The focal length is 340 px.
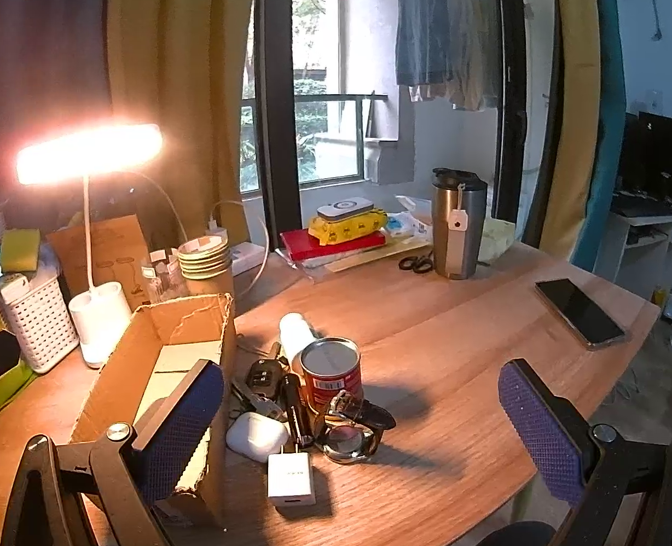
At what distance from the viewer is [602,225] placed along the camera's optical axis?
85.3cm

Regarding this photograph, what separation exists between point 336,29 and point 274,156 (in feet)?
7.08

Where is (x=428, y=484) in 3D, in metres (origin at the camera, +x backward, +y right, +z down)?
(-0.228, 0.072, 0.174)

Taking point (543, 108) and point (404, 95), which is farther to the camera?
point (404, 95)

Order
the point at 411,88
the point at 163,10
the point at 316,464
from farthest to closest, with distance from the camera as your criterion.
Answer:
the point at 411,88, the point at 163,10, the point at 316,464

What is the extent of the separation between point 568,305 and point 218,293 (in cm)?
49.3

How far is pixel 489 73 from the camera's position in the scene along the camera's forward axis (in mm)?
1331

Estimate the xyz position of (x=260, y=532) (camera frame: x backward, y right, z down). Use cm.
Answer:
(-19.7, -6.2, 19.9)

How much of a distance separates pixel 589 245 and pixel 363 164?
1.88 m

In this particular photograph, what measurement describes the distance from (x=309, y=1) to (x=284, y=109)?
2126 millimetres

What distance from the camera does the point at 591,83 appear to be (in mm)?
722

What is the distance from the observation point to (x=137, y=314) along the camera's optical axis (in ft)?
1.19

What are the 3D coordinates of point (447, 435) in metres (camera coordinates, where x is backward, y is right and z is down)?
(-0.271, 0.099, 0.150)

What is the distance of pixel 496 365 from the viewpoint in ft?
1.12

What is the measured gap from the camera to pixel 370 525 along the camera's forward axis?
0.661ft

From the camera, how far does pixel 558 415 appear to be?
0.224ft

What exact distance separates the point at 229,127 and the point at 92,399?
1.543 ft

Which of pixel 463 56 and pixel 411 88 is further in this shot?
pixel 411 88

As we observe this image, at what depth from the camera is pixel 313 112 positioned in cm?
238.1

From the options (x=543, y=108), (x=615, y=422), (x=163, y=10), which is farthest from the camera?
(x=543, y=108)

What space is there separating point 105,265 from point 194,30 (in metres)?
0.41

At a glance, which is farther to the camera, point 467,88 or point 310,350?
point 467,88

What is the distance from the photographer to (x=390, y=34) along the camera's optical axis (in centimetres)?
194.2
